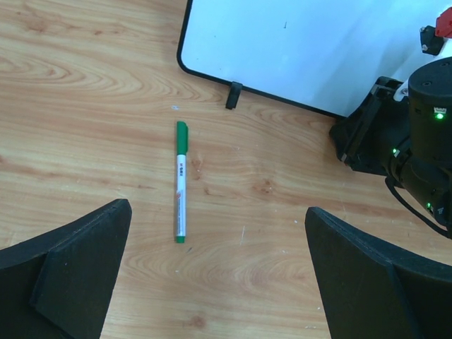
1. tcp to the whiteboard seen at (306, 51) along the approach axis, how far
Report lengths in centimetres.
24.8
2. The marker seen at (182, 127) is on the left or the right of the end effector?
left
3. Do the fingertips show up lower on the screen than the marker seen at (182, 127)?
yes
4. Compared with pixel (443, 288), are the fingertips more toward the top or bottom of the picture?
top
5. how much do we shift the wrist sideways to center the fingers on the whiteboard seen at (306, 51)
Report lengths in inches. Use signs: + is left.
-3.8
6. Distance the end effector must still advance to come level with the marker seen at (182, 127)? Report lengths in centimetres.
19.1
